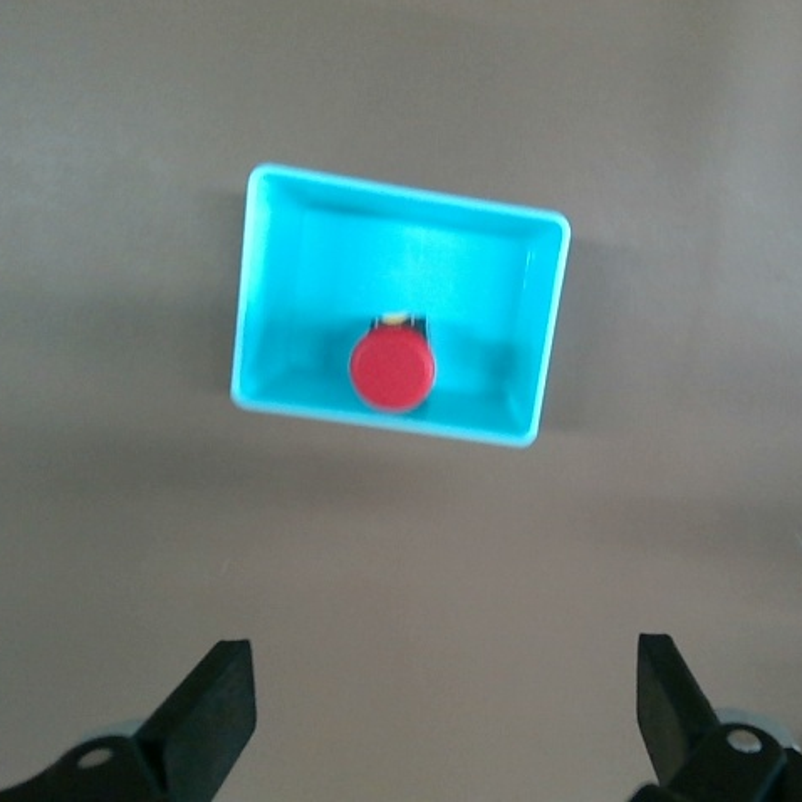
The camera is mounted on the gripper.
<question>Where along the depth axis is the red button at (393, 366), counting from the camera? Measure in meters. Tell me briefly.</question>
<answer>The distance between the lens and the red button at (393, 366) is 0.292 m.</answer>
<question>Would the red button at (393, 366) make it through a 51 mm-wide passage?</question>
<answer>Yes.</answer>
